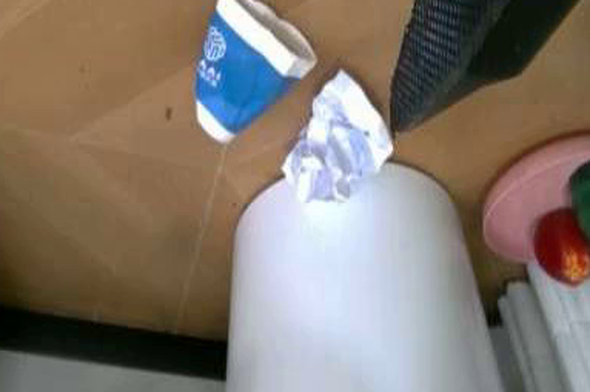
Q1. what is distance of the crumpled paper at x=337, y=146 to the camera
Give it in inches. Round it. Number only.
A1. 23

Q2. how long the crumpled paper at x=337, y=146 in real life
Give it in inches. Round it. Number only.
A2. 5

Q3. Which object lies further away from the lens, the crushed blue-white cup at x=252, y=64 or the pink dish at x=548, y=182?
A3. pink dish

